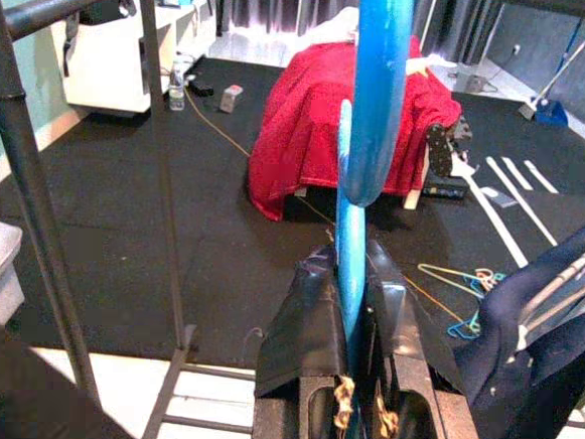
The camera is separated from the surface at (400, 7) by 59 millimetres.
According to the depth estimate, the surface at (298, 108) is 1281 millimetres from the camera.
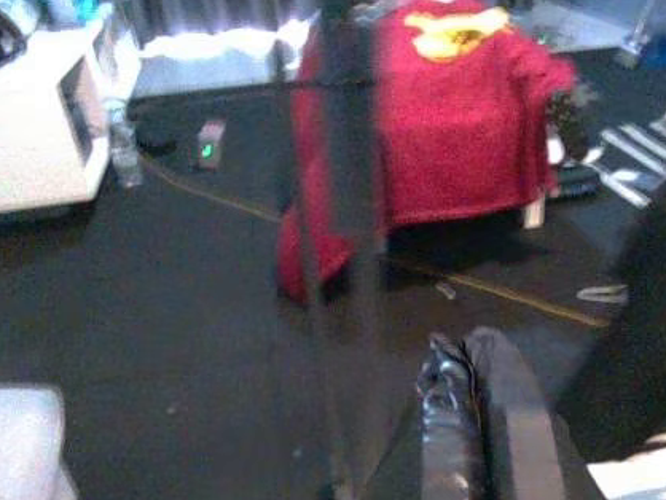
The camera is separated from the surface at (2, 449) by 732 millimetres.
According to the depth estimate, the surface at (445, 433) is 73 millimetres from the camera.
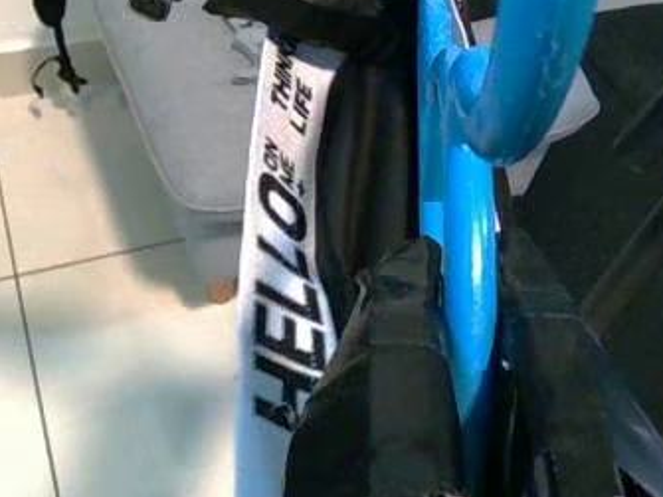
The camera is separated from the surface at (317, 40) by 232 millimetres.
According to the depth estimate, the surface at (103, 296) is 1033 millimetres from the camera.
